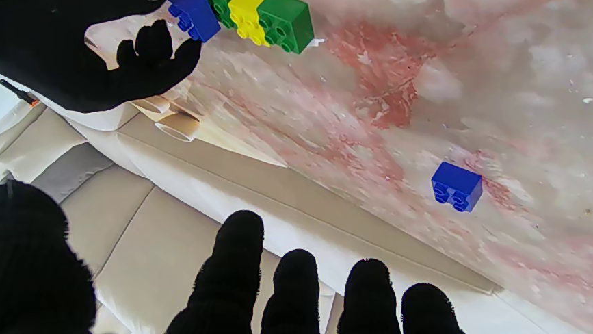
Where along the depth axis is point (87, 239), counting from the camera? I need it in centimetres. 70.3 cm
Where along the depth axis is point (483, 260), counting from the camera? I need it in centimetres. 42.8 cm
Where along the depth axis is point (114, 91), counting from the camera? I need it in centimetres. 28.3 cm
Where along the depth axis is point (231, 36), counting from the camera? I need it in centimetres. 34.2 cm
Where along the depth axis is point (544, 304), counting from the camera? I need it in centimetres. 43.0 cm
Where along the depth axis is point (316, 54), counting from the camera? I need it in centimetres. 28.9 cm
